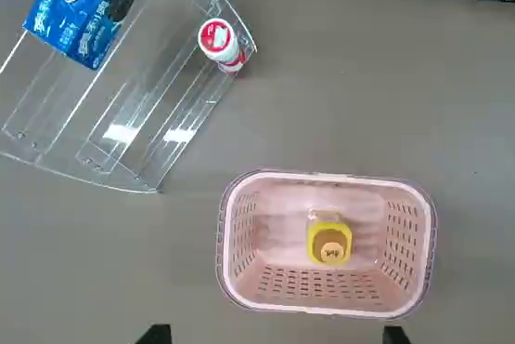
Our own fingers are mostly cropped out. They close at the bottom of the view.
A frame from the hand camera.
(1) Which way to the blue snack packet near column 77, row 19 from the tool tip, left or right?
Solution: left
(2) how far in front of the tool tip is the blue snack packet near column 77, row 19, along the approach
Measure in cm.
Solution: 25.8 centimetres
